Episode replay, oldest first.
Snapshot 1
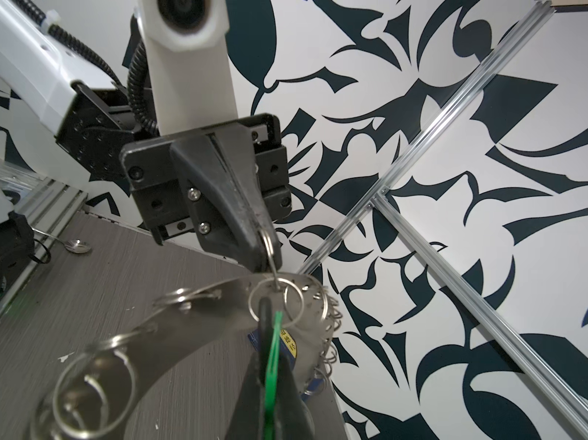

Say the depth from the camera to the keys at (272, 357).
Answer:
around 79 millimetres
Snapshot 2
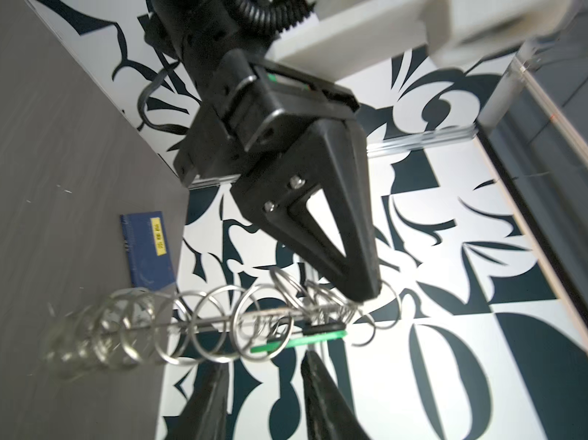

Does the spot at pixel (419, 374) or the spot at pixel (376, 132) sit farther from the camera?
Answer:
the spot at pixel (376, 132)
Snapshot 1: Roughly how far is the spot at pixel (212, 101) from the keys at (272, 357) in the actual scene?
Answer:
around 136 millimetres
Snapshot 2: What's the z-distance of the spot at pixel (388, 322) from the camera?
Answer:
around 630 millimetres
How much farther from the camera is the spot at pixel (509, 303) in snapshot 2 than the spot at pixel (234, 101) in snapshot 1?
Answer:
463 millimetres
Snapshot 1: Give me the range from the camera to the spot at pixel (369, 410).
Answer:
around 623 millimetres
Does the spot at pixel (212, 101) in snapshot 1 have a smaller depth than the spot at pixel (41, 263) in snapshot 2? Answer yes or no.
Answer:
yes
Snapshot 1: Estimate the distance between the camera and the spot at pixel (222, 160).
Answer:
around 121 millimetres
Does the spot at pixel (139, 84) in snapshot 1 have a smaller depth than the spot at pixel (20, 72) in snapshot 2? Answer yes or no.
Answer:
yes
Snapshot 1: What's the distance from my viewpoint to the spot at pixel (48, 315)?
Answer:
around 374 millimetres
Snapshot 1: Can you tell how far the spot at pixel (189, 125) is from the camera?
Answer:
around 151 millimetres
